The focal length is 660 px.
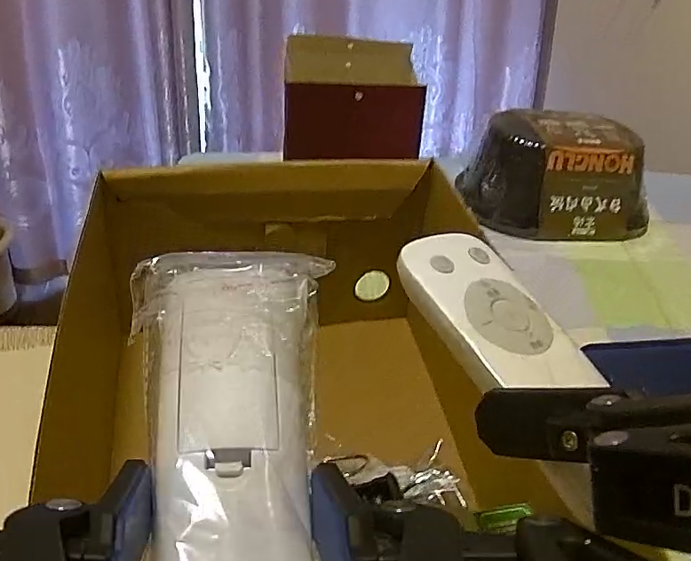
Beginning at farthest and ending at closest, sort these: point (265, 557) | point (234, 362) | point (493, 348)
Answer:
1. point (493, 348)
2. point (234, 362)
3. point (265, 557)

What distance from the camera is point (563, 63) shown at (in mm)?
1415

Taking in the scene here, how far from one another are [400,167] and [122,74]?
1234 millimetres

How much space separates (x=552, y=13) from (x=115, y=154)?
1.098 metres

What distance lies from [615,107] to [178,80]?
3.130ft

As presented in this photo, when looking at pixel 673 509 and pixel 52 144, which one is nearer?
pixel 673 509

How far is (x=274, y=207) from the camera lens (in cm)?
40.6

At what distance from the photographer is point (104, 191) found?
1.243 ft

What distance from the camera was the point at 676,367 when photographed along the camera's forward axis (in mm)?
178

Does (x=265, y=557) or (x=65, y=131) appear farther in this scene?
(x=65, y=131)

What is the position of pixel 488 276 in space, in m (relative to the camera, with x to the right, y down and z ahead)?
(0.048, -0.002, 0.216)

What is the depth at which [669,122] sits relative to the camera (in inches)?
40.44

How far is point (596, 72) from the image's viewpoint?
49.74 inches

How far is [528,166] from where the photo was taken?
1.891 ft

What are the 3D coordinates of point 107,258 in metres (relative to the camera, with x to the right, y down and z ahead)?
(-0.144, -0.014, 0.384)

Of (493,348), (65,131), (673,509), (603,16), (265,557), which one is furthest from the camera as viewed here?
(65,131)

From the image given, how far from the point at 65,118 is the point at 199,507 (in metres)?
1.513

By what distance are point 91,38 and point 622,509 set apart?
1.525 meters

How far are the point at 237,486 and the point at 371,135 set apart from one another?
39.4 centimetres

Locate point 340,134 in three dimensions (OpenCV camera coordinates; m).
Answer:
(-0.002, -0.111, 0.499)

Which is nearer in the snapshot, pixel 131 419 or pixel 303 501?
pixel 303 501

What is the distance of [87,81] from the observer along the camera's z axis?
1.416 meters

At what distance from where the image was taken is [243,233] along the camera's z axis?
414mm
